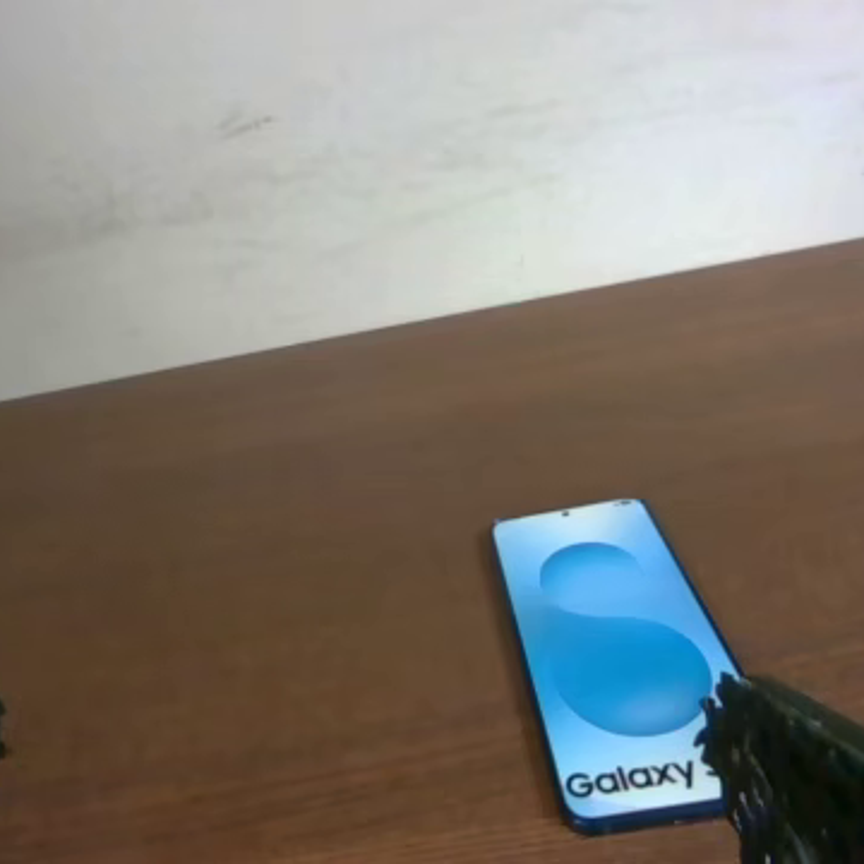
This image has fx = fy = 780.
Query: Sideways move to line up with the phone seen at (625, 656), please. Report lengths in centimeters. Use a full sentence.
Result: The off-center distance of the phone seen at (625, 656) from the gripper centerline is 9.9 centimeters to the right.
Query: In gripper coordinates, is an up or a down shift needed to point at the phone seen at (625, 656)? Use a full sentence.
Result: To aim directly at the phone seen at (625, 656), the end effector must shift, in its own frame, down.
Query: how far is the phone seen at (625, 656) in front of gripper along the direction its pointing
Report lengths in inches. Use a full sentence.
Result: In the pointing direction, the distance still to close between the jaws and the phone seen at (625, 656) is 6.3 inches.
